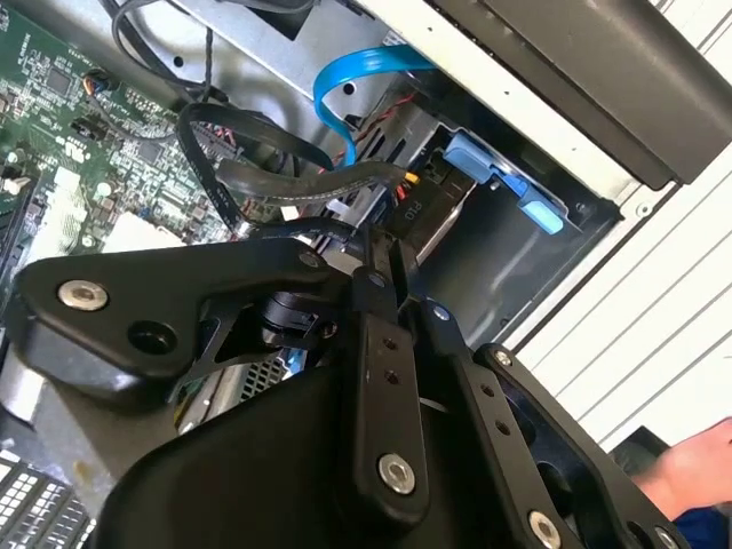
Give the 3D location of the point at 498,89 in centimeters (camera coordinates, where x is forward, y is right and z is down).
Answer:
(13.0, 3.8, -5.3)

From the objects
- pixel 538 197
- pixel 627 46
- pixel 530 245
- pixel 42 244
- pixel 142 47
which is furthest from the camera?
pixel 42 244

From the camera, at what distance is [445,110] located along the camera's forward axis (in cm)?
15.1

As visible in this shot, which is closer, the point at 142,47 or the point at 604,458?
the point at 604,458

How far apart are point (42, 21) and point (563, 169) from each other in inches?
11.70

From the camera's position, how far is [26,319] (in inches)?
2.51

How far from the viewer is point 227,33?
18.5 centimetres

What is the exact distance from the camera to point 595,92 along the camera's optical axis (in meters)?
0.13

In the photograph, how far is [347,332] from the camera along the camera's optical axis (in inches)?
3.87

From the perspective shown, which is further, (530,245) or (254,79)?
(254,79)

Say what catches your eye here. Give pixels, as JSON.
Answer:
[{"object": "black wire", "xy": [297, 182]}]

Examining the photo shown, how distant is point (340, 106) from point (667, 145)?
0.403 feet

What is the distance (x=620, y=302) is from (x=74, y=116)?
401 millimetres

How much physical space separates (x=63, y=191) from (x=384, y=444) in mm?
308

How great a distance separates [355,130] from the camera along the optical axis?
0.20 meters

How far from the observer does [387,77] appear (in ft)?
0.62

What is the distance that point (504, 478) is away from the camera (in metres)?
0.07

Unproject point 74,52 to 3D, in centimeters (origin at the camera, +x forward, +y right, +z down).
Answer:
(25.9, -16.7, -12.7)
